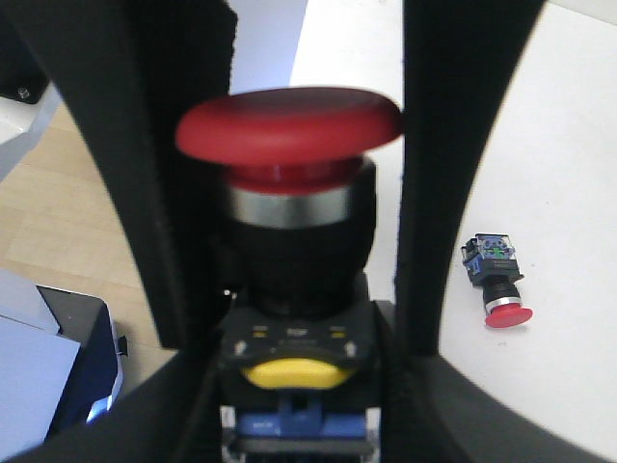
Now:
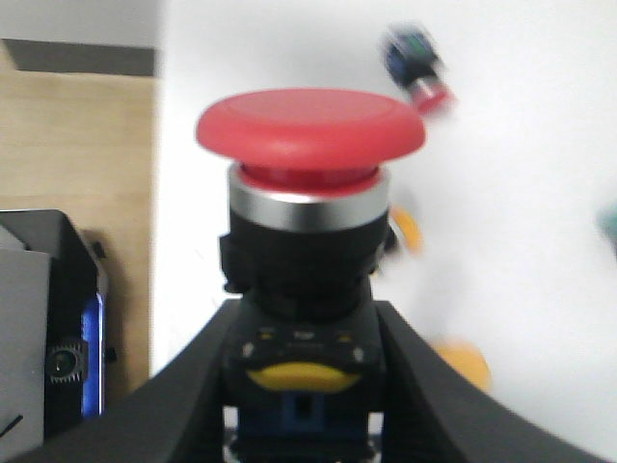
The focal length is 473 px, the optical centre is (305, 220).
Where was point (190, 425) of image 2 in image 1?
on the gripper
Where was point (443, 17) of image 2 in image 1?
[532, 240]
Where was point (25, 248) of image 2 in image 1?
[58, 332]
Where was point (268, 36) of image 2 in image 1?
hidden
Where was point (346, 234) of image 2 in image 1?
moved
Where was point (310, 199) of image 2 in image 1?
moved
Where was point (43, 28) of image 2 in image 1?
hidden
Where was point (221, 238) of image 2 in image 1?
moved
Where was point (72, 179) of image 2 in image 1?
[121, 269]
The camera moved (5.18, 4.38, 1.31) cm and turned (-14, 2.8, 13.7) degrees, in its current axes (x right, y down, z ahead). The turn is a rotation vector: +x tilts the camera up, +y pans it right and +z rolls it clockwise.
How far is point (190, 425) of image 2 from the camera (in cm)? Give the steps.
In image 1: it moves with the camera, so can't triangulate
Depth by eye: about 6.5 cm
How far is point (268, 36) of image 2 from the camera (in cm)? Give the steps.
In image 1: hidden, so can't triangulate
Depth by eye: about 39.4 cm
